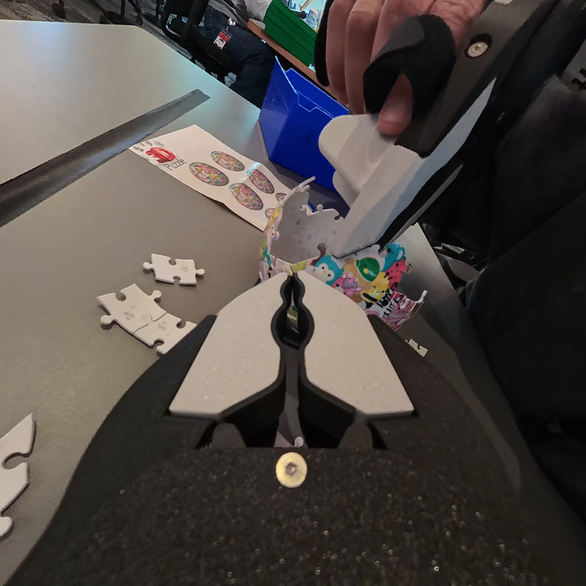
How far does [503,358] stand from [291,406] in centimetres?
35.7

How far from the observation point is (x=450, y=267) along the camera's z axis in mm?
582

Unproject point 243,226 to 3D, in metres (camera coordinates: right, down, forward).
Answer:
(-0.054, -0.074, 0.279)

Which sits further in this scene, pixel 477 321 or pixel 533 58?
pixel 477 321

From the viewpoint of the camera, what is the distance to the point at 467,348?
1.269 feet

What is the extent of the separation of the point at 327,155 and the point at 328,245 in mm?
60

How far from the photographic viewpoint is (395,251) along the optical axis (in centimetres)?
13.8

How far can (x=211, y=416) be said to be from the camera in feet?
0.20

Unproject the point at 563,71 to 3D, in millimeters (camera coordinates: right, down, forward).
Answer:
(143, -117, 132)

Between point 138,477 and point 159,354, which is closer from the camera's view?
point 138,477

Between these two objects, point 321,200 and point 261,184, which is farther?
point 321,200

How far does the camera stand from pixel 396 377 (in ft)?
0.23

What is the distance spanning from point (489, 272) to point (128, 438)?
459 mm

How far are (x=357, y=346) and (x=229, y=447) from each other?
0.05m

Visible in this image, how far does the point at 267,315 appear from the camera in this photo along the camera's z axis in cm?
9.5

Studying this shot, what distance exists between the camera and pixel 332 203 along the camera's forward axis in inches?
17.94

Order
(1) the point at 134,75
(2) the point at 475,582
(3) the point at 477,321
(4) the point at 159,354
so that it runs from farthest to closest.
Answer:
(3) the point at 477,321
(1) the point at 134,75
(4) the point at 159,354
(2) the point at 475,582

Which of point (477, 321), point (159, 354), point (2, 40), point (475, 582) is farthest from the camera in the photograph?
point (477, 321)

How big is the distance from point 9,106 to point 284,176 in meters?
0.31

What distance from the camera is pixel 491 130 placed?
135 millimetres

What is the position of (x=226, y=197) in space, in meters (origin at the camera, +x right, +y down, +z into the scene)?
(-0.076, -0.110, 0.291)

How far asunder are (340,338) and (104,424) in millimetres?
67

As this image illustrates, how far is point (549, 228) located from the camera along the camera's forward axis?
27.5 cm
